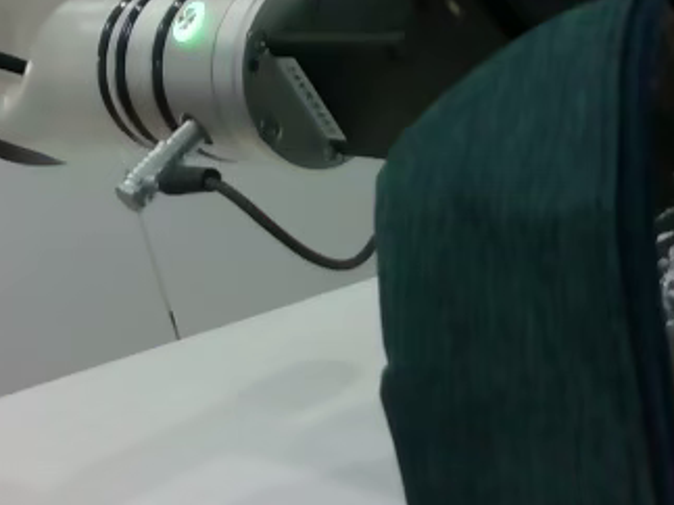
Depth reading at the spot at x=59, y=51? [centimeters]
44.9 cm
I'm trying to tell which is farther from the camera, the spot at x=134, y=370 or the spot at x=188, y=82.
the spot at x=134, y=370
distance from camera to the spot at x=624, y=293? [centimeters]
20.7 cm
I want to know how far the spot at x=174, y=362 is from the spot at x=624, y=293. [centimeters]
55.2 cm
